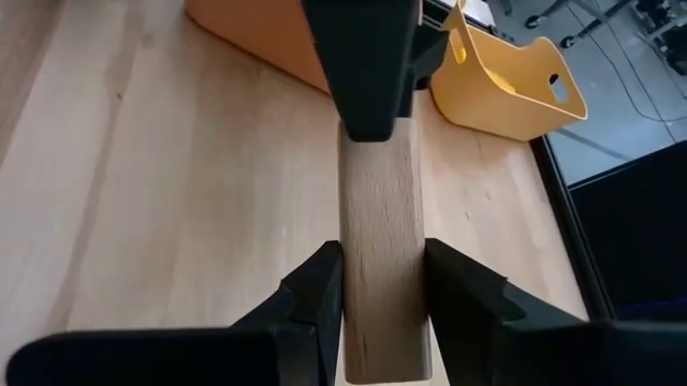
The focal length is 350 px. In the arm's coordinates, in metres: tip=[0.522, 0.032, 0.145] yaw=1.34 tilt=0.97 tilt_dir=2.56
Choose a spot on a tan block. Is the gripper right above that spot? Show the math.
Tan block: at (382, 224)
Where the gripper would land: (379, 253)
Offset right in the picture ≈ -0.007 m
Offset up in the picture ≈ 0.003 m
Picture right, in the arm's axes = (cos(yaw), sin(yaw)) = (cos(1.34), sin(1.34)) = (0.229, 0.973)
Picture up, in the arm's axes = (-sin(yaw), cos(yaw)) = (-0.973, 0.229)
Move = offset right · picture right + offset up · picture up = -0.007 · (0.229, 0.973) + 0.003 · (-0.973, 0.229) = (-0.005, -0.006) m
Goal = tip + move = (0.522, 0.032) + (-0.005, -0.006) = (0.517, 0.026) m
Length of the move = √((-0.005)² + (-0.006)²) = 0.008 m
Lined up (within 0.02 m)? 0.008 < 0.02, so yes
